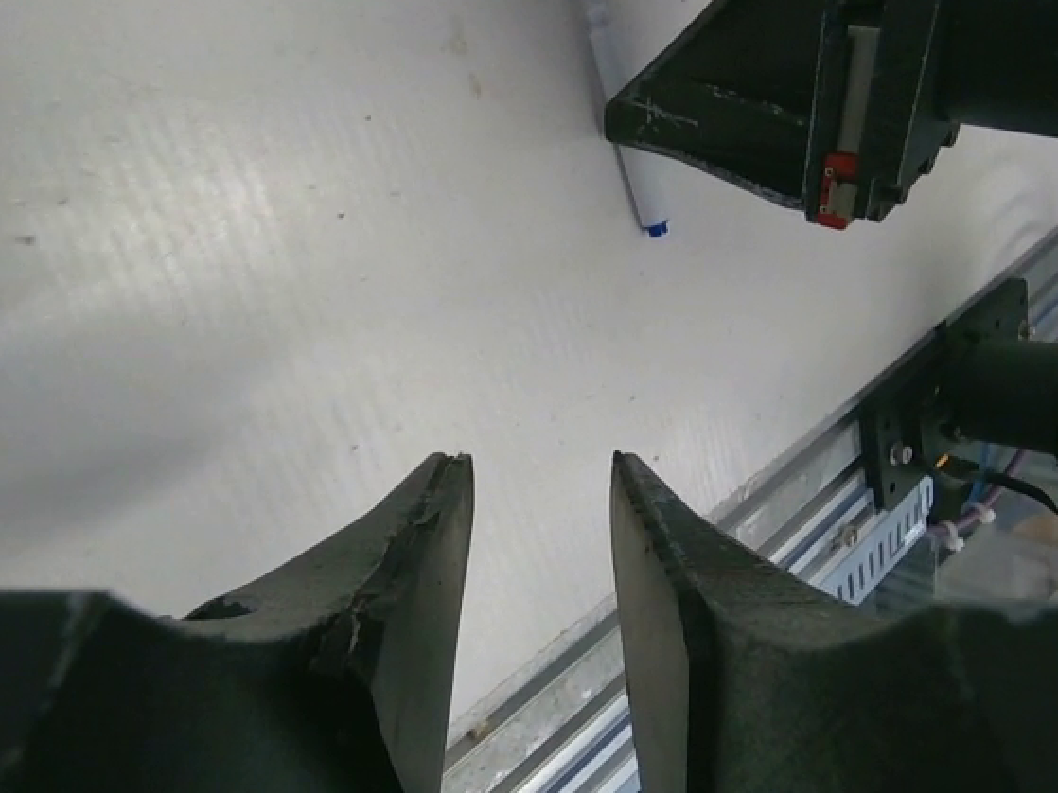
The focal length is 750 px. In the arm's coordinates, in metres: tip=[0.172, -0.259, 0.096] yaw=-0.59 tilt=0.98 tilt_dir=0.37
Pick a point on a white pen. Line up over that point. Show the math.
White pen: at (636, 163)
Spot straight below the gripper: (359, 416)
Gap right in the picture ≈ 0.104 m
Gap up in the picture ≈ 0.080 m
Picture right, in the arm's axes = (cos(yaw), sin(yaw)) = (cos(-0.59), sin(-0.59)) = (0.831, -0.556)
Picture up, in the arm's axes = (-sin(yaw), cos(yaw)) = (0.556, 0.831)
Move = gap right * picture right + gap up * picture up = 0.104 * (0.831, -0.556) + 0.080 * (0.556, 0.831) = (0.131, 0.009) m
New position = tip + move = (0.172, -0.259) + (0.131, 0.009) = (0.303, -0.250) m
Length of the move = sqrt(0.131^2 + 0.009^2) = 0.131 m
Lined up before moving (within 0.02 m)? 0.131 >= 0.02, so no
